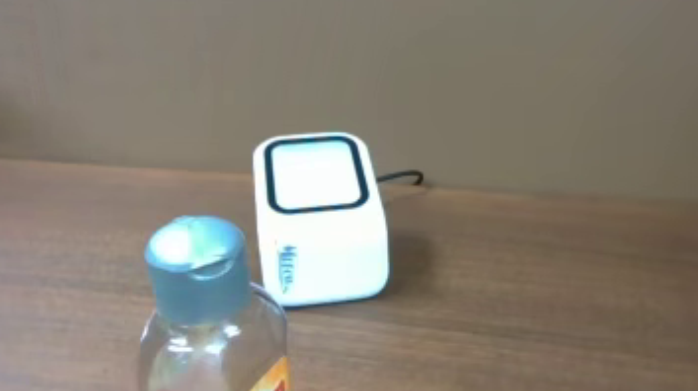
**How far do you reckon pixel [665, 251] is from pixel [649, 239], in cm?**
roughly 2.3 cm

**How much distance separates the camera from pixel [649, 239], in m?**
roughly 0.519 m

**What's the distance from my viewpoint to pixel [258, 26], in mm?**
roughly 620 mm

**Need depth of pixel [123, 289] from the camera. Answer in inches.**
roughly 19.4 in

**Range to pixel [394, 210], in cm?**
roughly 59.4 cm

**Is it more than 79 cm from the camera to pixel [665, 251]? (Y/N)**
N

